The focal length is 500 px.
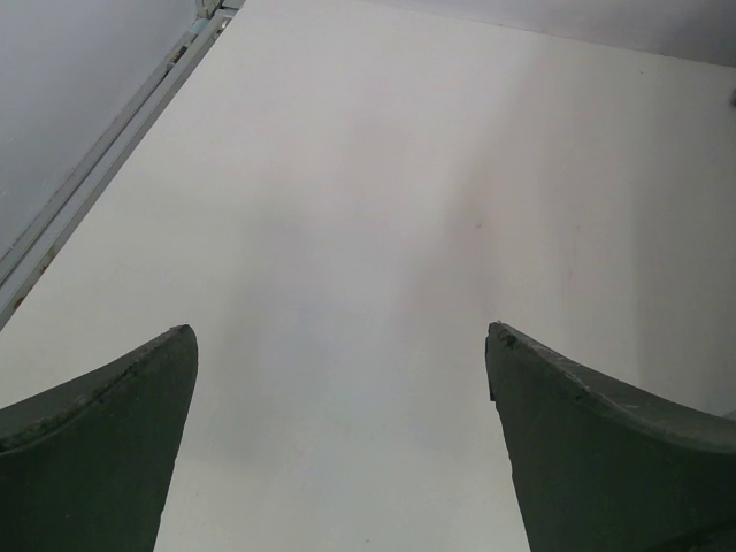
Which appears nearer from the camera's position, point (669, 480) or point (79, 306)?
point (669, 480)

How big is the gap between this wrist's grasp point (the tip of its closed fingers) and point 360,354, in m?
0.116

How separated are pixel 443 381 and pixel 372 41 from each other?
1.031ft

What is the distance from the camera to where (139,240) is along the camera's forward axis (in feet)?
0.970

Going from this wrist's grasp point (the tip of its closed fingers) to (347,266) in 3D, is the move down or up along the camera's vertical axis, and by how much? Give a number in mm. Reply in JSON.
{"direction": "up", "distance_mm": 24}

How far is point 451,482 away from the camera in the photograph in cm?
22.9

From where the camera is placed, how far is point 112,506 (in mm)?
91

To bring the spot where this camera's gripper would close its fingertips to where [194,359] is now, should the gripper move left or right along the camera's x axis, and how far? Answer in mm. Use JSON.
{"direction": "left", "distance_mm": 43}

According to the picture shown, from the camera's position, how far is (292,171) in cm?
33.6

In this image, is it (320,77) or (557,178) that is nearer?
(557,178)

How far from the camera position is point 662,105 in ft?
1.328

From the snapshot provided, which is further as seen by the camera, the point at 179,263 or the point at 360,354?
the point at 179,263

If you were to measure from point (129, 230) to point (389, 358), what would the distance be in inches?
7.04

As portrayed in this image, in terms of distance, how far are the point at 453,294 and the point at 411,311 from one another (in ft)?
0.091

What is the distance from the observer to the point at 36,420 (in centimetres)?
7.5

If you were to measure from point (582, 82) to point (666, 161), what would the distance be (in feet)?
0.331

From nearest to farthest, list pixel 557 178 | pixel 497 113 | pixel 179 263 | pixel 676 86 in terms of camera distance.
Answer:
pixel 179 263
pixel 557 178
pixel 497 113
pixel 676 86

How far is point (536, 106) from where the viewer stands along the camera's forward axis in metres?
0.394

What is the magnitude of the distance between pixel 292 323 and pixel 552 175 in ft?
0.691

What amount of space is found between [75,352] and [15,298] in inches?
2.60

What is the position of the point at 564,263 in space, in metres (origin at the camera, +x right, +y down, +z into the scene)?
(0.119, -0.007, 0.306)

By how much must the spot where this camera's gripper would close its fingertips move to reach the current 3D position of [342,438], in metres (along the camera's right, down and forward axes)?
(-0.004, 0.060, 0.088)

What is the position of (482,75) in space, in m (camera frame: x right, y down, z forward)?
(0.094, -0.166, 0.412)

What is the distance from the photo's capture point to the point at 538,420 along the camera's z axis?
0.368ft

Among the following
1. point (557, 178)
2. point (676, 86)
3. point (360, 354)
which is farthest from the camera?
point (676, 86)

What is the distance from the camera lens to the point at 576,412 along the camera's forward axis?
3.73 inches

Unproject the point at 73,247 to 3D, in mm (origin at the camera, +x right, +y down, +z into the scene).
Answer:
(-179, -17, 290)
